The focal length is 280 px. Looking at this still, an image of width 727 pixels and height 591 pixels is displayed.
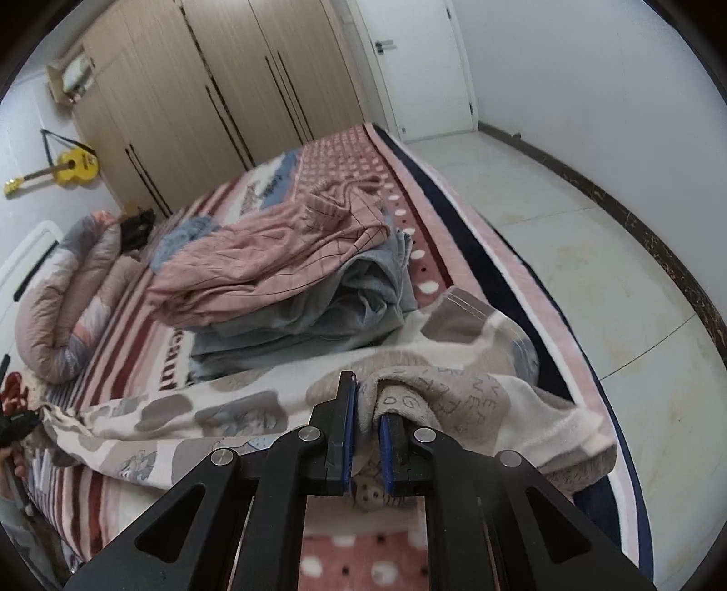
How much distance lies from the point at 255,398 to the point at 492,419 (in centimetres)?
21.3

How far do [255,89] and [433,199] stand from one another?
5.503 feet

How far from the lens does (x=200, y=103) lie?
4.077 feet

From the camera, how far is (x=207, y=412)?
25.1 centimetres

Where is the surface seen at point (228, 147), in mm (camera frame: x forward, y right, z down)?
(1532, -915, -1110)

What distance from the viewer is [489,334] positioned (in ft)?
0.737

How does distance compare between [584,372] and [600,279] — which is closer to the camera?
[584,372]

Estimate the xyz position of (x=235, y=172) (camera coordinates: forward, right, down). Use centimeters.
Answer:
(168.2, -89.8, -97.1)

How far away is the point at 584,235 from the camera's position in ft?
3.103

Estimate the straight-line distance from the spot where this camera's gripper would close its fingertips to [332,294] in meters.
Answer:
0.111

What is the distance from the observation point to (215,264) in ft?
0.786

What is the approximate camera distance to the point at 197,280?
22.6 centimetres

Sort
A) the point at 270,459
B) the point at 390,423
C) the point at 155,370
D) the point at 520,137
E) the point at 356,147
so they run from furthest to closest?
1. the point at 520,137
2. the point at 356,147
3. the point at 155,370
4. the point at 390,423
5. the point at 270,459

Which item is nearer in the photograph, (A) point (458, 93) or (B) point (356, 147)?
(B) point (356, 147)

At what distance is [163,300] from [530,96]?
2111mm

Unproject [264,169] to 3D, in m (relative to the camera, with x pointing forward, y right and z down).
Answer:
(0.957, -0.381, -0.550)

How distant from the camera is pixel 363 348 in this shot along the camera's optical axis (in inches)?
10.02

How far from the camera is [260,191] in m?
0.768

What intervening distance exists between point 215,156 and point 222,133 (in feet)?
0.571

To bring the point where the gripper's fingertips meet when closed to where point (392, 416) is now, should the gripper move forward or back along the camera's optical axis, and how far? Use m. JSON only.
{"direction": "back", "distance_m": 0.039}

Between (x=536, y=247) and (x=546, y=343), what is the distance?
1002 millimetres

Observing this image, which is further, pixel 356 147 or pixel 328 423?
pixel 356 147

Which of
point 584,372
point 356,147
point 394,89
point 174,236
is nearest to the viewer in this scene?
point 584,372

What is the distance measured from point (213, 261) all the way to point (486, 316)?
0.261m

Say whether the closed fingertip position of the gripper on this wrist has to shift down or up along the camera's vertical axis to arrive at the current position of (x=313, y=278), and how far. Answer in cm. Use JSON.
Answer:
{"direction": "up", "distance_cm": 6.0}

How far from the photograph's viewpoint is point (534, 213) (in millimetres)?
1125

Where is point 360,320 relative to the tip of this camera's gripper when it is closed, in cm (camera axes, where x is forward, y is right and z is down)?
(10.7, -0.2, -2.7)
